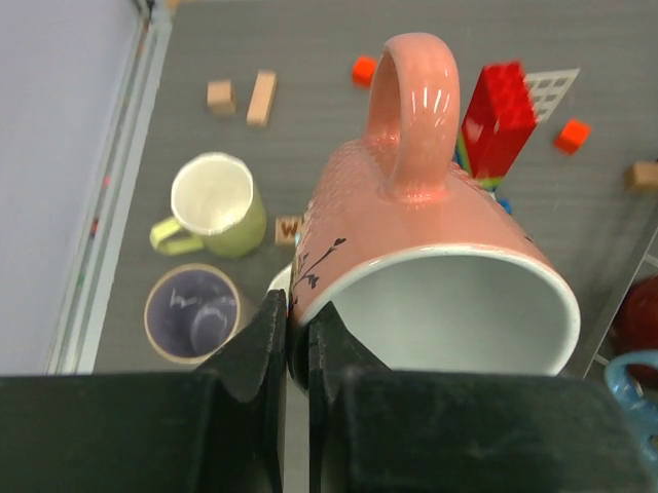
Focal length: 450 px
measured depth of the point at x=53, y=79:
20 inches
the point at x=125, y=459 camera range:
1 inch
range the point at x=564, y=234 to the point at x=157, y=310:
17 inches
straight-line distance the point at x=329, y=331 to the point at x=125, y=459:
3 inches
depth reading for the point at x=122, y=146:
23 inches
